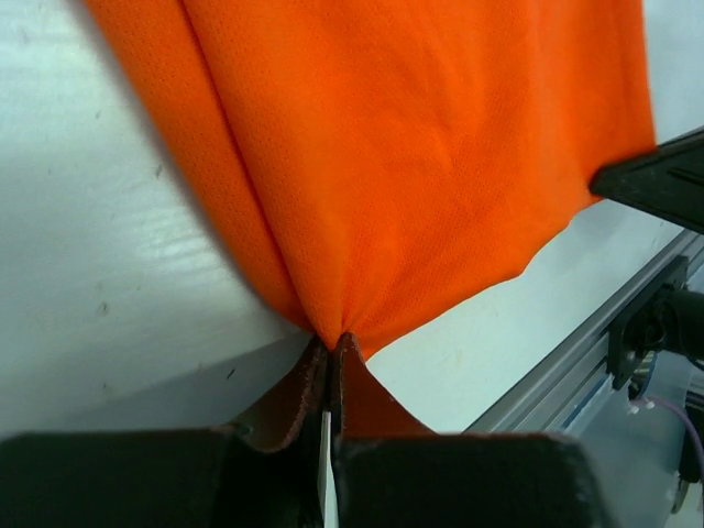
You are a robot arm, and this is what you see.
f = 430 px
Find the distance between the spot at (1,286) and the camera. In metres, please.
0.09 m.
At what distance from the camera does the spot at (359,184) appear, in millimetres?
142 mm.
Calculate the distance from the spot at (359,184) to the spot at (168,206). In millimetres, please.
60 mm.
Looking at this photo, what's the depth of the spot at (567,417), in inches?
13 in.
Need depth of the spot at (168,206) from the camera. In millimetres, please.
109 mm.
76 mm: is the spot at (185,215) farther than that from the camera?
Yes.
